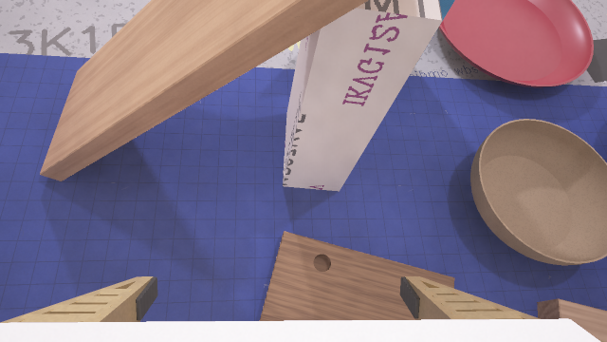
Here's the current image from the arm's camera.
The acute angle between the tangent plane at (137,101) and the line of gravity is 42°.
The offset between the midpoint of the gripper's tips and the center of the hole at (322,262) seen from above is 4.1 centimeters.
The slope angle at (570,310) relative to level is 0°.
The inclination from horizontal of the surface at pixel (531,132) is 72°.
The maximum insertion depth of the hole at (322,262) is 0.5 centimeters.
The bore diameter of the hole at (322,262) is 1.0 centimeters.
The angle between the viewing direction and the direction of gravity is 26°.
